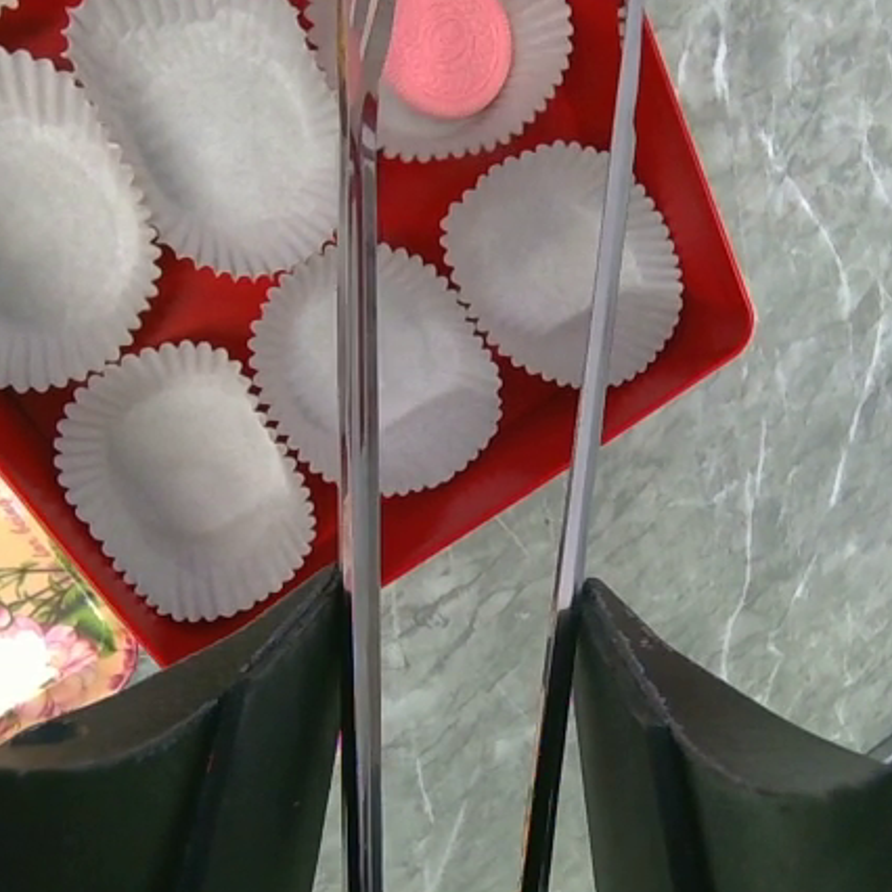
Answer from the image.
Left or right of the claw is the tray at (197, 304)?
left
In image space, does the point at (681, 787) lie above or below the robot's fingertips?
below
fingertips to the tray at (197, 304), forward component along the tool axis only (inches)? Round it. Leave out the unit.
4
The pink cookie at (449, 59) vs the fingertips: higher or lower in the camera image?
higher
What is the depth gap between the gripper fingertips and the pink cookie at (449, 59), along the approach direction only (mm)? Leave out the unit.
166
